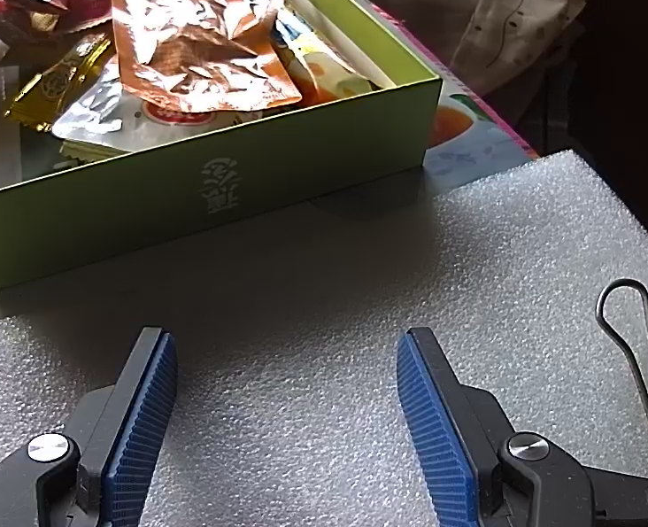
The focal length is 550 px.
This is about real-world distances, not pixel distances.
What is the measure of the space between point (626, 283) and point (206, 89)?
5.44 inches

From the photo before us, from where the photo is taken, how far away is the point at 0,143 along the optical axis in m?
0.173

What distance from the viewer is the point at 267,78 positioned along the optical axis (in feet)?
0.528

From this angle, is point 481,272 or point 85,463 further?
point 481,272

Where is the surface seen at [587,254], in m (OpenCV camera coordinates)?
(0.081, -0.001, 0.154)

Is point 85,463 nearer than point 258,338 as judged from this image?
Yes

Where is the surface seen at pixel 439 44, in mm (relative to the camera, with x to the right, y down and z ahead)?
(131, -238, 560)

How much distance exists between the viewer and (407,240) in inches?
6.17

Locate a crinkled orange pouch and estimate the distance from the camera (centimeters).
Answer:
(206,34), 16.5 centimeters

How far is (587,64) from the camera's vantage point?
74.9cm

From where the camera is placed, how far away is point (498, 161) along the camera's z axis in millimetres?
191

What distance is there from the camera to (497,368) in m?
0.132

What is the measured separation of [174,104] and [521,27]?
1.663ft

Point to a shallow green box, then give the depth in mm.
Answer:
(197,202), 151 mm

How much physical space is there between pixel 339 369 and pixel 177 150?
68 mm

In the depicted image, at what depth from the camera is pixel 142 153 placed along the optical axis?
129 mm

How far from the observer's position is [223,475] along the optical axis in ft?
0.375

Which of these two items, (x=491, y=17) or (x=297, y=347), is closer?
(x=297, y=347)

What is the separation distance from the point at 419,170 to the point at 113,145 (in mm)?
101
